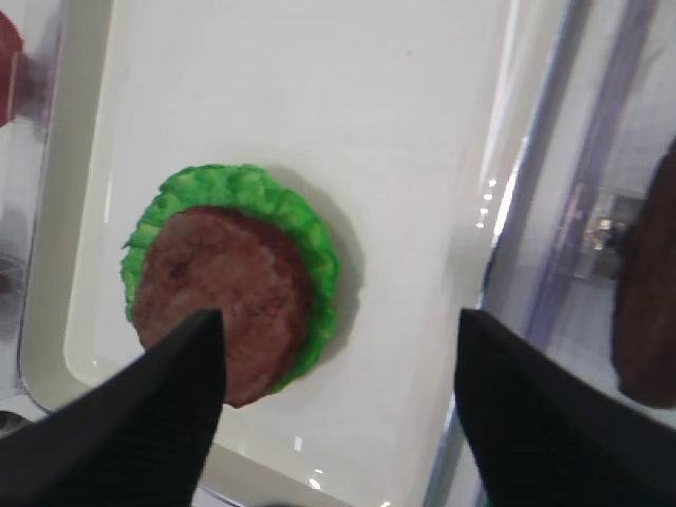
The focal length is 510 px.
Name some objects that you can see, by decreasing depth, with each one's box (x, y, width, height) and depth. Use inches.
1. clear plastic container: [0, 0, 62, 399]; 12.3 in
2. red object: [0, 12, 23, 115]; 11.9 in
3. green toy lettuce: [120, 165, 219, 229]; 9.8 in
4. white plastic tray: [21, 0, 544, 507]; 9.4 in
5. dark brown object: [133, 206, 179, 202]; 8.9 in
6. clear plastic container: [485, 0, 191, 428]; 8.8 in
7. dark brown object: [612, 143, 64, 265]; 5.5 in

